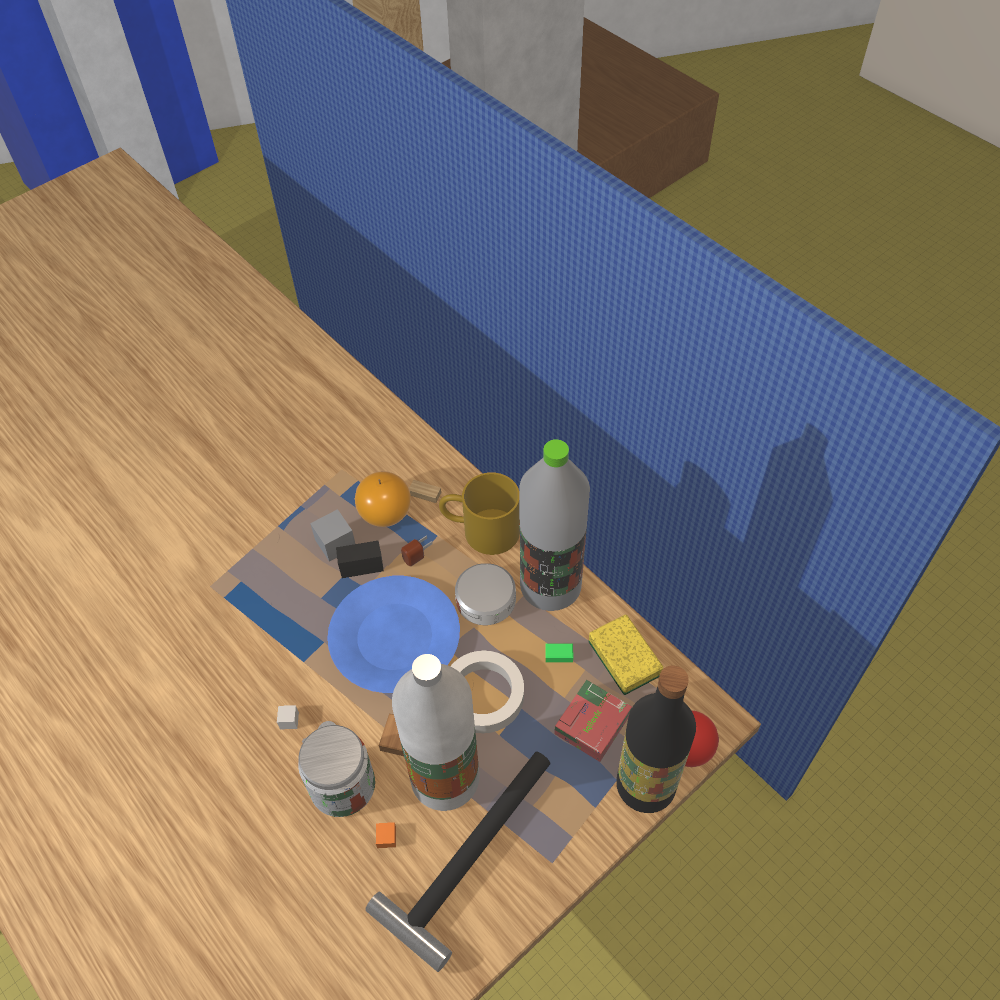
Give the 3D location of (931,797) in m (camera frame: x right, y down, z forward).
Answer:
(0.898, 0.619, 2.172)

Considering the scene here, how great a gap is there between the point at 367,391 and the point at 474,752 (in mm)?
704

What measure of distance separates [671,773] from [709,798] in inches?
41.65

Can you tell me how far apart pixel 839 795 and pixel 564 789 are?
109.2 centimetres

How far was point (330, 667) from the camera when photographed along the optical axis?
1.425 metres

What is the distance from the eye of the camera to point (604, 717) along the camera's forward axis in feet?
4.415

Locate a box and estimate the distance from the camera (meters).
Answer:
[593, 720], 1.344 meters

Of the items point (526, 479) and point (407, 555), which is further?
point (407, 555)

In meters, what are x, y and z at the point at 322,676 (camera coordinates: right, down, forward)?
(-0.241, 0.240, 1.417)

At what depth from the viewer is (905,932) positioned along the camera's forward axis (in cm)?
201.9

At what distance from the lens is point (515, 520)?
4.880ft

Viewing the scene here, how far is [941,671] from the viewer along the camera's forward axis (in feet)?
7.670

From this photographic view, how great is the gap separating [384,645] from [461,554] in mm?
182

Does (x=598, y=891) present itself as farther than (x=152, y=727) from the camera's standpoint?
Yes

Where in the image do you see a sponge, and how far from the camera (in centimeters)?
(625, 654), 139.9 centimeters

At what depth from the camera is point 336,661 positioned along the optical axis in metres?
1.413

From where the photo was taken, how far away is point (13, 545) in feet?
5.091

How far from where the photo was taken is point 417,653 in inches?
56.31

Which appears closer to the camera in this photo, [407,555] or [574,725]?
[574,725]
